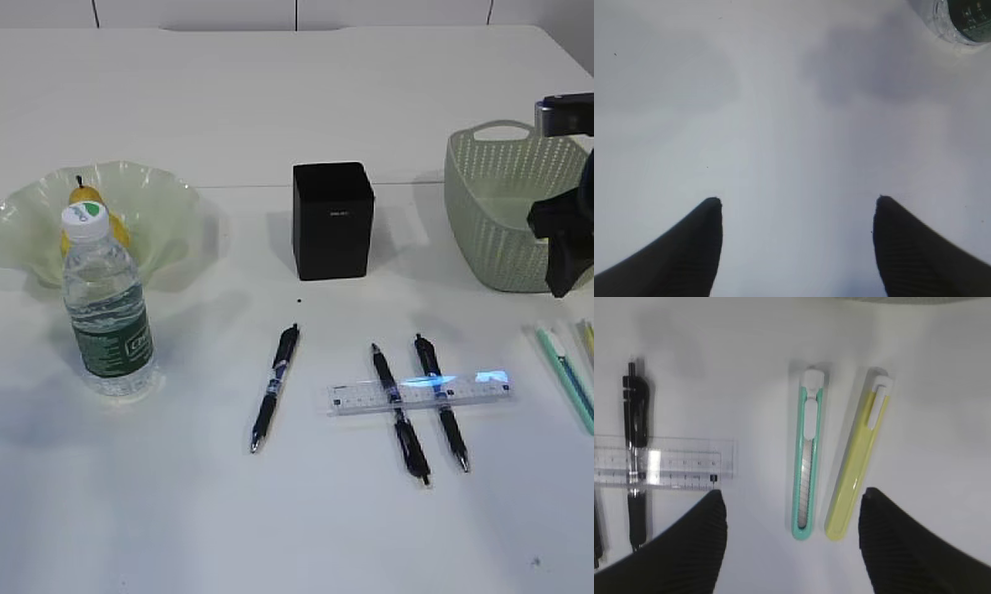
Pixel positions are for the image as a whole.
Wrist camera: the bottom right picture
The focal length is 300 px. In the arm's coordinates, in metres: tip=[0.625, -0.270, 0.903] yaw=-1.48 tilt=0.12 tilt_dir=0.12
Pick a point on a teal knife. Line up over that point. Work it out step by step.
Teal knife: pixel (806, 455)
Going straight down, the gripper lands at: (788, 425)
Offset right in the image ≈ 0.013 m
Offset up in the image ≈ -0.022 m
Image right, in the arm's axes = (cos(yaw), sin(yaw)) = (cos(-1.48), sin(-1.48)) = (0.091, -0.996)
Image up, in the arm's axes = (-sin(yaw), cos(yaw)) = (0.996, 0.091)
Move = offset right · image right + offset up · image up = 0.013 · (0.091, -0.996) + (-0.022) · (0.996, 0.091) = (-0.021, -0.015) m
Goal = tip + move = (0.625, -0.270) + (-0.021, -0.015) = (0.604, -0.285) m
Distance to move = √((-0.021)² + (-0.015)²) = 0.026 m
Already lined up (within 0.02 m)? 0.026 ≥ 0.02, so no
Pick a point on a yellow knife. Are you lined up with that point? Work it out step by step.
Yellow knife: pixel (858, 455)
Going straight down, the gripper lands at: (788, 425)
Offset right in the image ≈ 0.050 m
Offset up in the image ≈ -0.021 m
Image right, in the arm's axes = (cos(yaw), sin(yaw)) = (cos(-1.48), sin(-1.48)) = (0.091, -0.996)
Image up, in the arm's axes = (-sin(yaw), cos(yaw)) = (0.996, 0.091)
Move = offset right · image right + offset up · image up = 0.050 · (0.091, -0.996) + (-0.021) · (0.996, 0.091) = (-0.016, -0.052) m
Goal = tip + move = (0.625, -0.270) + (-0.016, -0.052) = (0.609, -0.322) m
Distance to move = √((-0.016)² + (-0.052)²) = 0.054 m
Lined up (within 0.02 m)? 0.054 ≥ 0.02, so no
